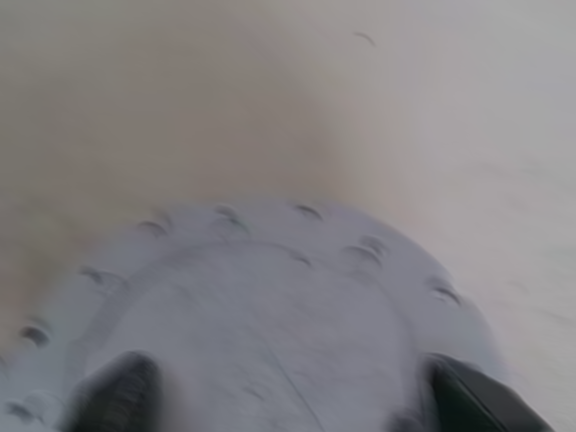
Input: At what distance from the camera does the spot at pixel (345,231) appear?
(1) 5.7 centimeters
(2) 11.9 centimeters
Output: (2)
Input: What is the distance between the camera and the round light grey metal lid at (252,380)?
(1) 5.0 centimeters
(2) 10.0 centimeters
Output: (2)
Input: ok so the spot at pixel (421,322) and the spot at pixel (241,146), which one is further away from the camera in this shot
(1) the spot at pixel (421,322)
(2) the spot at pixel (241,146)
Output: (2)
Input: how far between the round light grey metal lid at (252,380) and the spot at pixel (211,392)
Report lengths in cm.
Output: 0.6 centimeters.
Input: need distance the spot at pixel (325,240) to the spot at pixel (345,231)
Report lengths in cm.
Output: 0.4 centimeters.
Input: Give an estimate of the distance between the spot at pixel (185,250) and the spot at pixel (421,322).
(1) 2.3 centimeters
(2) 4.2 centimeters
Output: (2)
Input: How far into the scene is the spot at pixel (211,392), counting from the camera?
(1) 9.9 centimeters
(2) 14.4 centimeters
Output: (1)
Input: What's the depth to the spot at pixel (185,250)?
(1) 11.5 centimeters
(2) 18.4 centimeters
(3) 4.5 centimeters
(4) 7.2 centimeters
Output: (1)
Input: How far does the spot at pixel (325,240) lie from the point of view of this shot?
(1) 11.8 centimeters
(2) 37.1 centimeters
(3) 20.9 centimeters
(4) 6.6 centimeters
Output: (1)
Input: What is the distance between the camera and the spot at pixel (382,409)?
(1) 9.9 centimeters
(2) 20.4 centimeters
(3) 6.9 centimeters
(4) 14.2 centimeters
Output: (1)
